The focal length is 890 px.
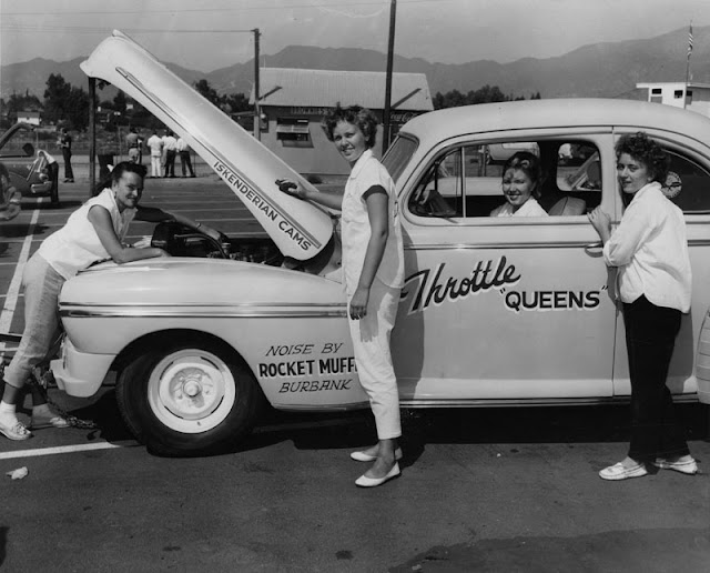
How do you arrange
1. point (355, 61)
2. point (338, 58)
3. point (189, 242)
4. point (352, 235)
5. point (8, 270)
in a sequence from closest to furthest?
point (352, 235), point (189, 242), point (8, 270), point (355, 61), point (338, 58)

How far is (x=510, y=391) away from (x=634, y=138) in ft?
4.80

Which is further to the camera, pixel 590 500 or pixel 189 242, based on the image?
pixel 189 242

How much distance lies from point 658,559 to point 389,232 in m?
1.91

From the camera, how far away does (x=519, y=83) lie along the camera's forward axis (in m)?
11.6

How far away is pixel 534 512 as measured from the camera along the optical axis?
13.8 ft

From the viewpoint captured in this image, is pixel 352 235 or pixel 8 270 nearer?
pixel 352 235

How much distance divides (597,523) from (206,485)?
75.6 inches

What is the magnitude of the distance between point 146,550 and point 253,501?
25.9 inches

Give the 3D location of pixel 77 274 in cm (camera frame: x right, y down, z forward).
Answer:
(-156, -7, 497)

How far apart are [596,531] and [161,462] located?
2.31 meters

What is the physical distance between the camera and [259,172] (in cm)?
539

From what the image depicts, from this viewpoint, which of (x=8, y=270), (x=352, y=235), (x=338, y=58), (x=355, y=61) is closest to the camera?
(x=352, y=235)

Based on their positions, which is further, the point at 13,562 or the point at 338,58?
the point at 338,58

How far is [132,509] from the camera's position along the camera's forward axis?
4.24 metres

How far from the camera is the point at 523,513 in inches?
165

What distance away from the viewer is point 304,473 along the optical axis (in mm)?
4699

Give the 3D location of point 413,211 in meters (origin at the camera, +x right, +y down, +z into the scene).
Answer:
(0.32, -0.41, 4.88)

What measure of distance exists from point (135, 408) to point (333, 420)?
1329 mm

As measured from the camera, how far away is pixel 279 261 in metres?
5.87

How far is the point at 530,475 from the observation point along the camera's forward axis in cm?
466

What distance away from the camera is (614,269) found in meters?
4.70

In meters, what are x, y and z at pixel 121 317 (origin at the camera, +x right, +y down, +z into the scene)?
(-1.21, 0.16, 4.61)
